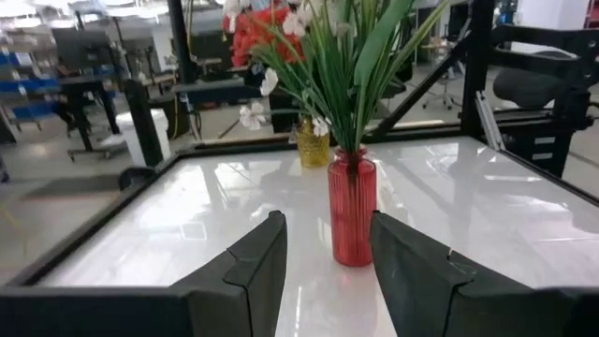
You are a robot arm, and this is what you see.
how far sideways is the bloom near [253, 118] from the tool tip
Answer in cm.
7.3 centimetres left
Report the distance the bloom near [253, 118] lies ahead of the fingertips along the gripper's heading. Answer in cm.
About 28.6 centimetres
